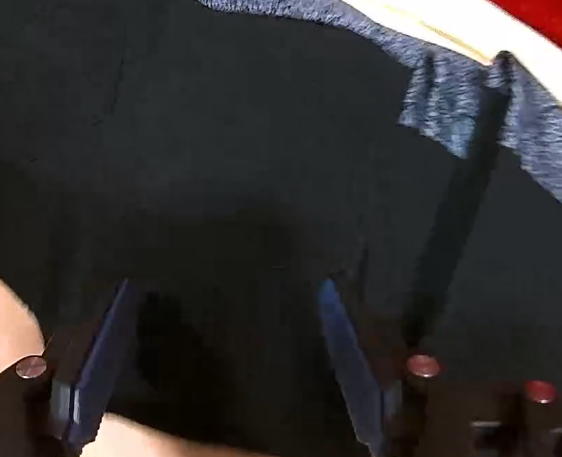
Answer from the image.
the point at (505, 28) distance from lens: 23.0cm
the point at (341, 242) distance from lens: 19.2cm
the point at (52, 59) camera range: 19.2cm
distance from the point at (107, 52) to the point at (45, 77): 3.6cm
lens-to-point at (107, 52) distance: 19.8cm
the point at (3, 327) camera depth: 17.1cm
